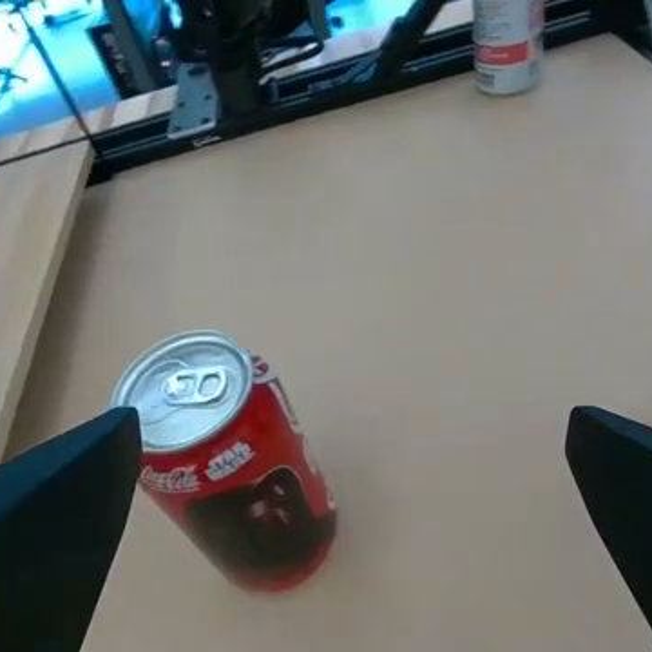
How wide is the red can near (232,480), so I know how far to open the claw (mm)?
I'd estimate 61 millimeters.
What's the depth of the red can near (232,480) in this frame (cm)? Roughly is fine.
I'd estimate 21 centimeters.
